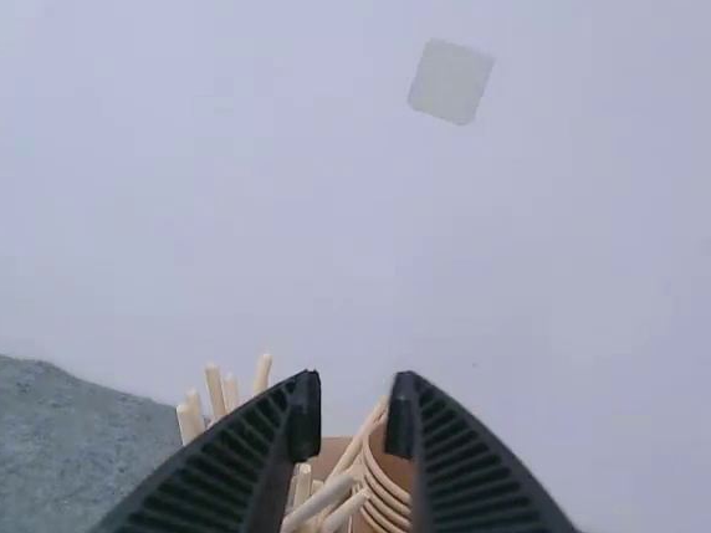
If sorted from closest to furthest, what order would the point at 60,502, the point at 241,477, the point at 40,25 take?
1. the point at 241,477
2. the point at 60,502
3. the point at 40,25

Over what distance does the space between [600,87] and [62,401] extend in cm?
52.3

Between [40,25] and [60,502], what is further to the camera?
[40,25]

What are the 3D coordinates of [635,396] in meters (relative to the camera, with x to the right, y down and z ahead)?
(0.251, 0.117, 0.497)

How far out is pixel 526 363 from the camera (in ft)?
1.644

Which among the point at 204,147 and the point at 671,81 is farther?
the point at 204,147

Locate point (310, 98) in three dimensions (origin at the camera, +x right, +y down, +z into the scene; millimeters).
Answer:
(-36, -134, 453)

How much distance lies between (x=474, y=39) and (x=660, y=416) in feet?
1.200

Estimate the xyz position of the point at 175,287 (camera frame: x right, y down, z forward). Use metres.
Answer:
(-0.167, 0.020, 0.523)

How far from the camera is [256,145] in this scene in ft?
1.552

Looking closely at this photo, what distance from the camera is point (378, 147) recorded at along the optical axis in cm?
45.9

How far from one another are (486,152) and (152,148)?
281 millimetres

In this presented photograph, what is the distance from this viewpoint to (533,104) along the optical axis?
43.4 cm

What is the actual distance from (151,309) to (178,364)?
59 millimetres

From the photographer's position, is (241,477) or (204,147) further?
(204,147)

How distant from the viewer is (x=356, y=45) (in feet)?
1.427

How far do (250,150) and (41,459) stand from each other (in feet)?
0.958

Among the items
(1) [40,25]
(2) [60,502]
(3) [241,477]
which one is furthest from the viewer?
(1) [40,25]

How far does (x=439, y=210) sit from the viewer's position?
470 millimetres

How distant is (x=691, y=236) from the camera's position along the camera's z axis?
45.3 cm

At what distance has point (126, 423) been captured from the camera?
50.1 centimetres

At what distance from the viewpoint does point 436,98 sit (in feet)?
1.443

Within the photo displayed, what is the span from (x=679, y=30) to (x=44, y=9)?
486 mm
